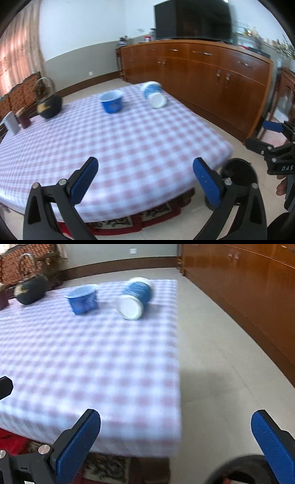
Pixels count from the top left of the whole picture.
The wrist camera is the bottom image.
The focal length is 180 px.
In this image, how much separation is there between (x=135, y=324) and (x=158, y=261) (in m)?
2.584

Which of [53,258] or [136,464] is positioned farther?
[53,258]

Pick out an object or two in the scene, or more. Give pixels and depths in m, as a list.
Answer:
- patterned red rug [112,473]: 0.452 m

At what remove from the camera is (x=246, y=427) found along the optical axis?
61.0 centimetres

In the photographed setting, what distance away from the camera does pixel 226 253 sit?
107.9cm

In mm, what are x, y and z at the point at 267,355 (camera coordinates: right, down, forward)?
(713, -49, 914)

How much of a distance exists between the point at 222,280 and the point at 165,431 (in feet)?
4.669

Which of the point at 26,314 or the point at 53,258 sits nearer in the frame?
the point at 26,314

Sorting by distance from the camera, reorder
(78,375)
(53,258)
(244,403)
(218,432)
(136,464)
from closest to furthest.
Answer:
(78,375) → (136,464) → (218,432) → (244,403) → (53,258)

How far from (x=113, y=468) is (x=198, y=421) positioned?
37.2 centimetres

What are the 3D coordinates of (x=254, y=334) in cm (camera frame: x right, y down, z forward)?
(68.5, -18.6, 100.6)

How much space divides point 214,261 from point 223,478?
1531 mm

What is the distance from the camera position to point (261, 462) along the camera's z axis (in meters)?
0.315

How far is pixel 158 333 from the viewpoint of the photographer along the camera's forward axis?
1.033 ft

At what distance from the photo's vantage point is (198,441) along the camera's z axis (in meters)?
0.600

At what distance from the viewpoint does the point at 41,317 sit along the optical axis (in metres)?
0.435

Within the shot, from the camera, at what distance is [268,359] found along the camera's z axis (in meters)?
0.888

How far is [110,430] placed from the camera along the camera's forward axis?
19.2cm
